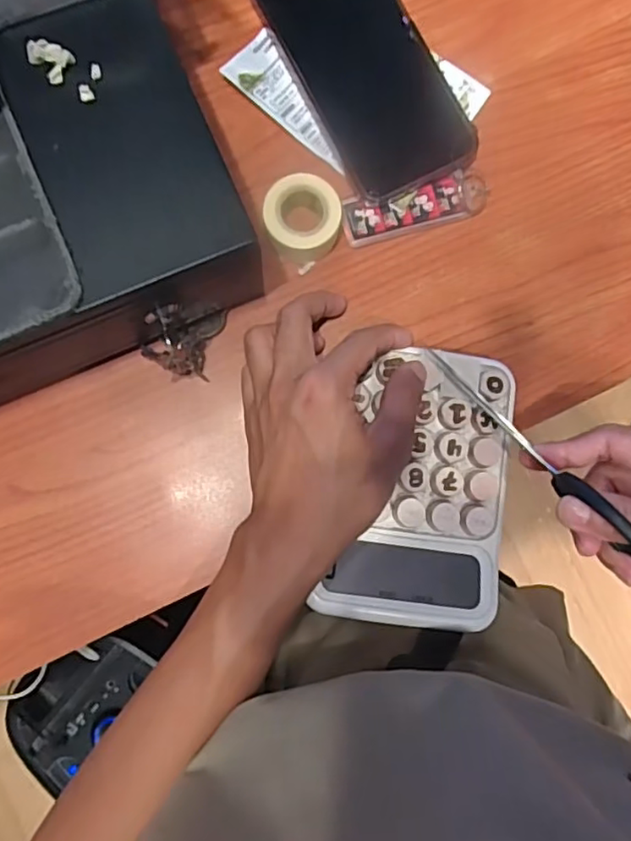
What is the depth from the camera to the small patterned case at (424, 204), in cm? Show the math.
Edges: (343, 225), (486, 188)
True span across the view ~ 9.2 cm
Apparent span = sqrt((486 - 343)**2 + (225 - 188)**2) = 148 px
Focal length ~ 600 px
Distance from the camera = focal length * true span / apparent span = 600 * 9.2 / 148 = 37.3 cm
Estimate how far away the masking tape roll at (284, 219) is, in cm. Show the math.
Edges: (299, 172), (299, 265)
True span across the view ~ 5.5 cm
Apparent span = 265 - 172 = 93 px
Distance from the camera = focal length * true span / apparent span = 600 * 5.5 / 93 = 35.5 cm
